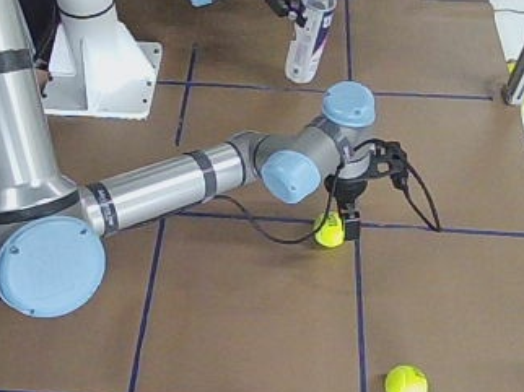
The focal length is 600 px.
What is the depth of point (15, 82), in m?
0.607
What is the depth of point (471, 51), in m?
1.564
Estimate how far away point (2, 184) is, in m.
0.627
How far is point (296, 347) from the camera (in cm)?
108.5
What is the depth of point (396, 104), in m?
1.444
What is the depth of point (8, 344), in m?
1.085
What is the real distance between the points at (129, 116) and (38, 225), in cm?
83.2
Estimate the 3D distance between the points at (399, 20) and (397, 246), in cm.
74.8
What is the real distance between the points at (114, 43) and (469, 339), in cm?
97.0
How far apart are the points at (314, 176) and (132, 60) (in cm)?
75.3
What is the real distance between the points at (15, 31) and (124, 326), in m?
0.626
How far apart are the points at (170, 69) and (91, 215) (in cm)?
80.6
